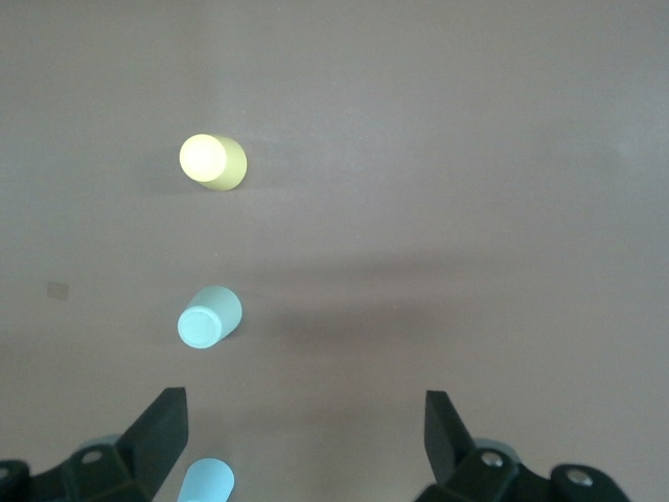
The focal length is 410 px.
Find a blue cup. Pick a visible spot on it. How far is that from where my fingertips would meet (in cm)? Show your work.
Where the fingertips would meet: at (310, 400), depth ~ 16.4 cm
Blue cup: at (206, 484), depth ~ 57.9 cm
Ahead = object depth - fingertip depth = 57.9 - 16.4 = 41.5 cm
Right of the fingertips ~ -17.8 cm
Down from the fingertips ~ 27.5 cm
Distance = sqrt(ahead**2 + right**2 + down**2) = sqrt(41.5**2 + (-17.8)**2 + 27.5**2) = 52.9 cm
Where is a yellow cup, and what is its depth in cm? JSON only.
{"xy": [211, 161], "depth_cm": 48.1}
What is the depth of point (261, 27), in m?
0.544
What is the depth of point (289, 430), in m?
0.619
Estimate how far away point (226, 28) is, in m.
0.543
